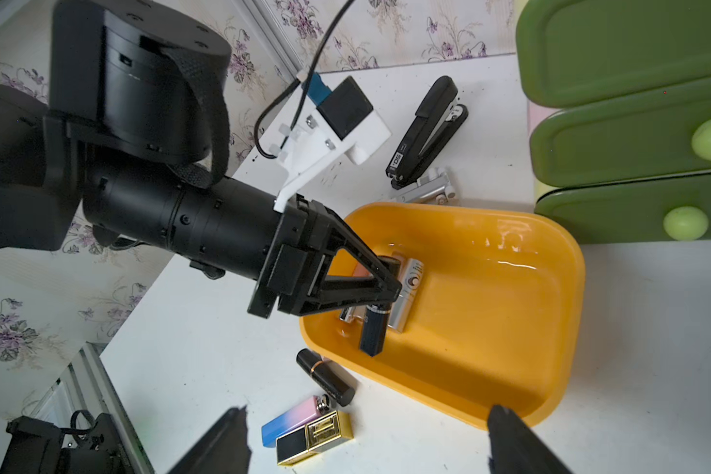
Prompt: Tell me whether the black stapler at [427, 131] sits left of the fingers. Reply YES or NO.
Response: NO

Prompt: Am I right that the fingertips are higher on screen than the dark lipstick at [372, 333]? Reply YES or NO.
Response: NO

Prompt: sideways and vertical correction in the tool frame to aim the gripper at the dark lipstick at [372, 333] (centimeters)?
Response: 0.7 cm right and 9.4 cm down

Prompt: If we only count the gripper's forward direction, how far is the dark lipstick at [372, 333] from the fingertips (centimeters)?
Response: 14.2 cm

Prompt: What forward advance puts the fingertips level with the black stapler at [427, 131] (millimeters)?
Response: 387 mm

